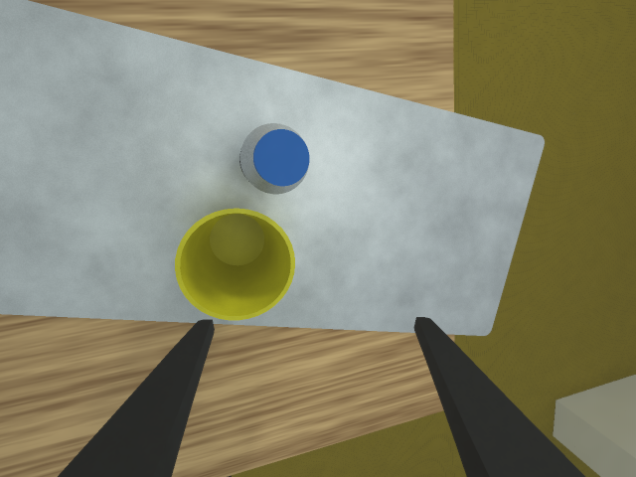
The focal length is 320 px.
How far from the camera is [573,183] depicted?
1.327 meters

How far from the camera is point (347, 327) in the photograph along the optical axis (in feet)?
1.077

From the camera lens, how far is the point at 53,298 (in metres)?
0.258

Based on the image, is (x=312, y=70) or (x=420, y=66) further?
(x=420, y=66)

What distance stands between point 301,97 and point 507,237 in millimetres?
264

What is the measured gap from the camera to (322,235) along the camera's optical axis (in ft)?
0.987

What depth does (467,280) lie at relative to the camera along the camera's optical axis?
13.85 inches

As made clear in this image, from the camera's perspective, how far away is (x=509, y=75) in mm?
1154

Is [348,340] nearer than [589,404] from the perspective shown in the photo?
Yes

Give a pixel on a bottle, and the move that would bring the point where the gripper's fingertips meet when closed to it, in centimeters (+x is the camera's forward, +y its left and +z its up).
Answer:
(274, 158), offset (6.9, 2.2, 7.0)

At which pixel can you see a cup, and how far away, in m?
(235, 264), 0.283 m

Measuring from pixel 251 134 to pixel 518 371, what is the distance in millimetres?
1744

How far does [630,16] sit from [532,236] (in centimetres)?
89.6

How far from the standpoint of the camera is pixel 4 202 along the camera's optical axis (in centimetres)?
23.6

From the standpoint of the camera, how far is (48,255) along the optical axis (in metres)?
0.251

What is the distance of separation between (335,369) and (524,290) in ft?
4.488

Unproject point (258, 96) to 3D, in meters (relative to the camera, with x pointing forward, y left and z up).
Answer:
(0.262, 0.048, 0.116)

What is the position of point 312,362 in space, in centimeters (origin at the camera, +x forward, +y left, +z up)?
(32.9, 0.6, -12.7)

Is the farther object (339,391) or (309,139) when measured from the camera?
(339,391)
